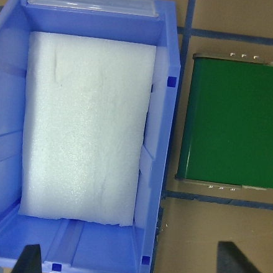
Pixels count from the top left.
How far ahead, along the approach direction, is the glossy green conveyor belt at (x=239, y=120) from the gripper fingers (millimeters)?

207

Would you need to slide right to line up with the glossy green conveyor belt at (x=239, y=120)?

Yes

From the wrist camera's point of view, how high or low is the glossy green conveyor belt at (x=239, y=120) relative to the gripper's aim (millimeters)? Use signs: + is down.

-68

